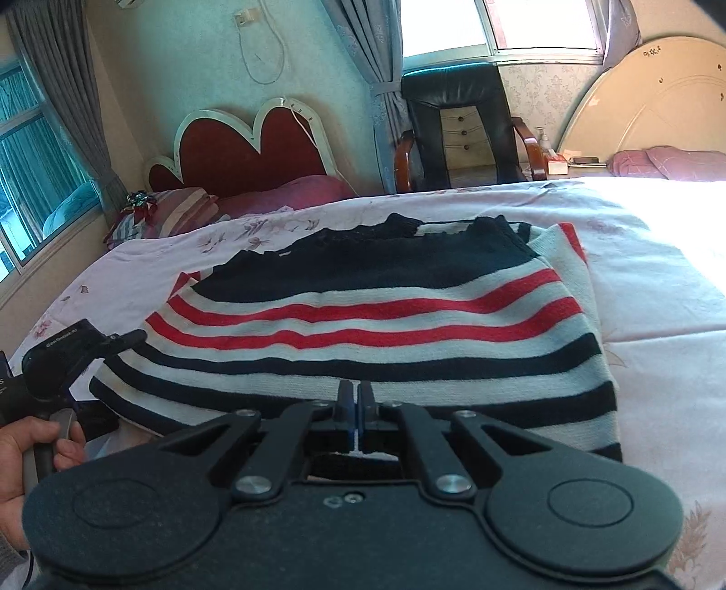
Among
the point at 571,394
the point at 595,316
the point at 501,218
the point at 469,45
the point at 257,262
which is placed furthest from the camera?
the point at 469,45

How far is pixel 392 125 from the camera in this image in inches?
53.73

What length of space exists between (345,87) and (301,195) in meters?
0.604

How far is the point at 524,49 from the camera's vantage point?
1062 millimetres

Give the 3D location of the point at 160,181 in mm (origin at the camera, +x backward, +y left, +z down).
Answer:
(-2011, 1395, -925)

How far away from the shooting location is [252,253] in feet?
1.395

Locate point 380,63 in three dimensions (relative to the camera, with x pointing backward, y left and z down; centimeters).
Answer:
(-118.8, -10.4, -107.6)

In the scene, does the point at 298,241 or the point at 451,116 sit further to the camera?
the point at 451,116

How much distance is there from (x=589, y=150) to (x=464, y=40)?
78.3 cm

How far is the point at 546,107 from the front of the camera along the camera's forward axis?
119.5 cm

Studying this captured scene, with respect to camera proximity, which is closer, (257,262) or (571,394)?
(571,394)

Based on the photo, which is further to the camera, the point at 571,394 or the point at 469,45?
the point at 469,45

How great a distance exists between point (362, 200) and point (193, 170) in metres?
1.922

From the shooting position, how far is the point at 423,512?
51 mm

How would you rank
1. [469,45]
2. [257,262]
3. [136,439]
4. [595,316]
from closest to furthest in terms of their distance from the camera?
[595,316], [136,439], [257,262], [469,45]

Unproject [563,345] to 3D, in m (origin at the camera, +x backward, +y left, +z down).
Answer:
(-0.191, -0.135, 0.022)

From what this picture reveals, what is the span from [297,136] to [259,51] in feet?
1.823

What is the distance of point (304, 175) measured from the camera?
68.73 inches

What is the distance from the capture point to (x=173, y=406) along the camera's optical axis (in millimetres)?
259

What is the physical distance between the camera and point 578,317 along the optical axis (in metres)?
0.194

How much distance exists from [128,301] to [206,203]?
1424 mm

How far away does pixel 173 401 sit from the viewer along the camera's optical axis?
26.2 centimetres

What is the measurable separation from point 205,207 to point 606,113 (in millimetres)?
2146
